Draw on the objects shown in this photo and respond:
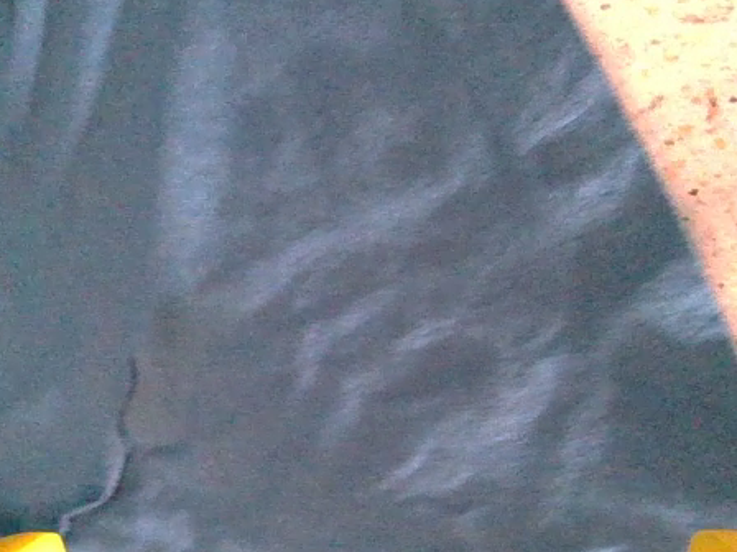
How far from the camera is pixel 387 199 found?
0.643ft

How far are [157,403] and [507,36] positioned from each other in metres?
0.185

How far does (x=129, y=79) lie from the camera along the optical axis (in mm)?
231

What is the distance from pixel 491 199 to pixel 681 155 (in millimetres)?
49

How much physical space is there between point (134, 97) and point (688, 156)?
0.179 metres

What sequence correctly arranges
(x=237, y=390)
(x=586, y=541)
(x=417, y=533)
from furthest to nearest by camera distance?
(x=237, y=390) > (x=417, y=533) > (x=586, y=541)

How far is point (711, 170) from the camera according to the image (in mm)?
158

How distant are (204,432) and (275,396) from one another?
0.040 m

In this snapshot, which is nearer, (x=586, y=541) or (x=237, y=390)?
(x=586, y=541)

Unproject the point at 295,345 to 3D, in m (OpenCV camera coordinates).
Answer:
(-0.025, 0.024, 0.221)

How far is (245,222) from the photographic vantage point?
0.220 m

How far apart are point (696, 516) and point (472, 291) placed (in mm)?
88

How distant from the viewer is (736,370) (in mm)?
163

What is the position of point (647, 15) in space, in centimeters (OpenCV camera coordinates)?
(6.7, -6.2, 15.8)

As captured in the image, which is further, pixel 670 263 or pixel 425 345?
pixel 425 345

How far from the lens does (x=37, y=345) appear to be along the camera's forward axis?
0.281 metres

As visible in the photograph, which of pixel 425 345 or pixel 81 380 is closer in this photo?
pixel 425 345

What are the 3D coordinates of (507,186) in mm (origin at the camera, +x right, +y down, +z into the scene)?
(38, -24, 180)

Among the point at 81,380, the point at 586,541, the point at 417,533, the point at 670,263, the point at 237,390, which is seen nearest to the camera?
the point at 670,263

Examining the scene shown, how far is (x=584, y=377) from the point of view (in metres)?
0.180

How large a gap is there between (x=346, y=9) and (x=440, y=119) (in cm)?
4.3

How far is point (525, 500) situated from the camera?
0.637 ft

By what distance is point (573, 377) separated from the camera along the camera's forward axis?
18.1 cm
